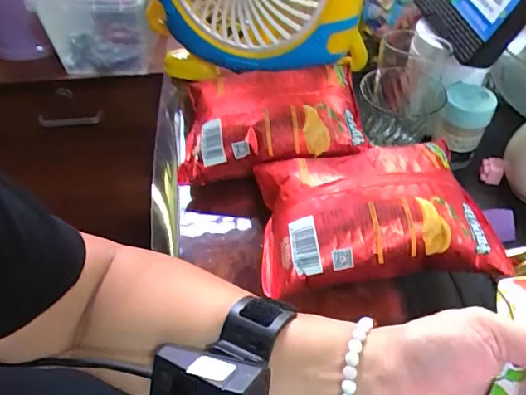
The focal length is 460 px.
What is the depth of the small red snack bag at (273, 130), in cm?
45.1
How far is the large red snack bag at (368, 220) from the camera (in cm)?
37.5
